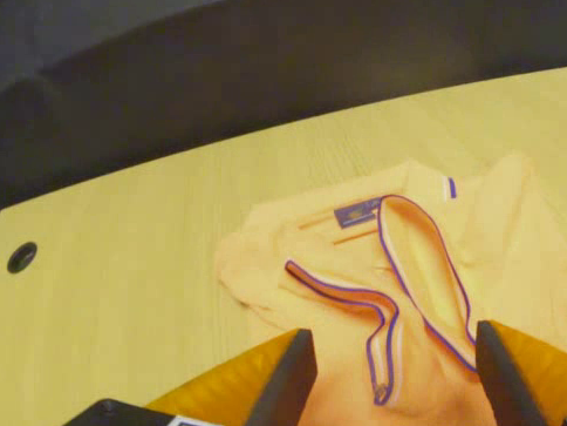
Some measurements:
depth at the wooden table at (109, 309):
31 cm
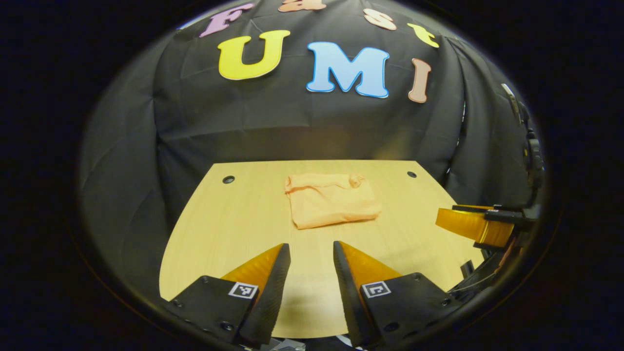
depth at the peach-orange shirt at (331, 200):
47 cm
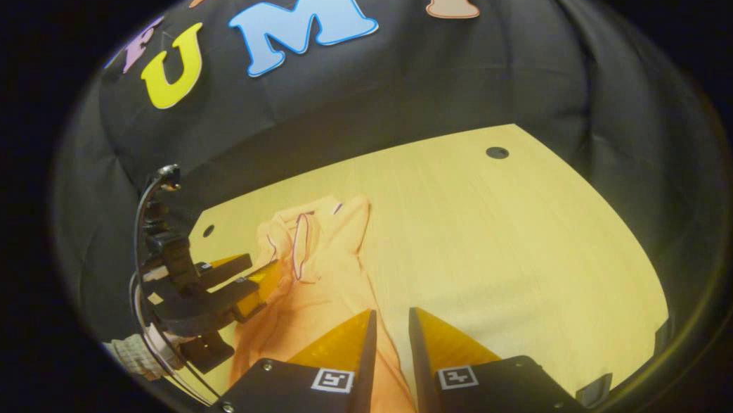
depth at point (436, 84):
50 cm
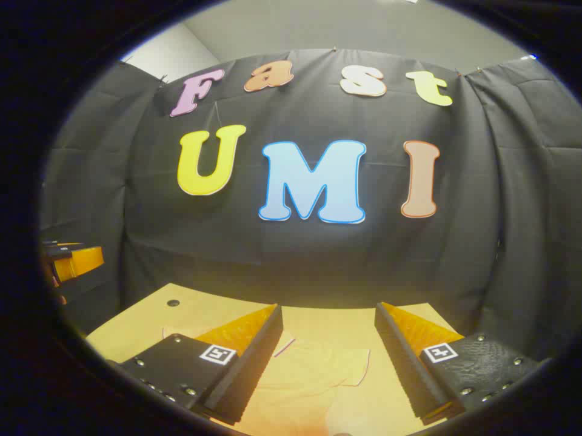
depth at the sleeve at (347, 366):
33 cm
